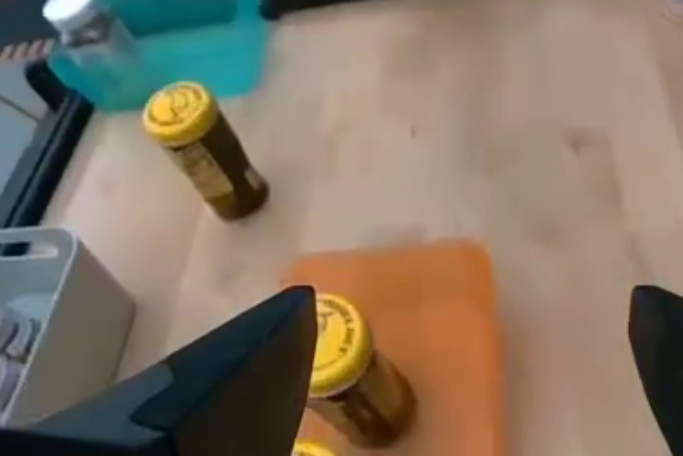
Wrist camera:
In which direction and by how much should the end effector translate sideways to align with the orange tray at (420, 287)? Use m.
-> Left: 0.008m
In which direction and by how much should the end effector translate sideways to align with the small jar at (360, 391)?
A. left: 0.037m
B. right: 0.037m
-> A. left: 0.037m
In which direction and by how much should the end effector translate sideways to align with the yellow-lidded jar at (186, 122)?
A. right: 0.162m
B. left: 0.162m
-> B. left: 0.162m
remaining fingertip advance to the yellow-lidded jar at (186, 122)?
A. 0.868m
B. 0.416m
C. 0.288m
D. 0.601m
-> C. 0.288m
